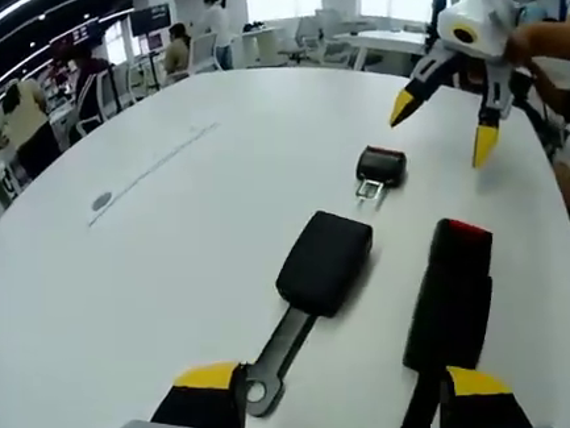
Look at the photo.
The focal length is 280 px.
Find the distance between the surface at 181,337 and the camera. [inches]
7.7
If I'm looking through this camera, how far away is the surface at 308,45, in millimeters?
3171
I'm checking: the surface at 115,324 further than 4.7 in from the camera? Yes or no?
Yes.
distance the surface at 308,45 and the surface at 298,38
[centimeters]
21.2
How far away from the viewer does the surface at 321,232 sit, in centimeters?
21.3
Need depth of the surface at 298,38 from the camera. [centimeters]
322.8
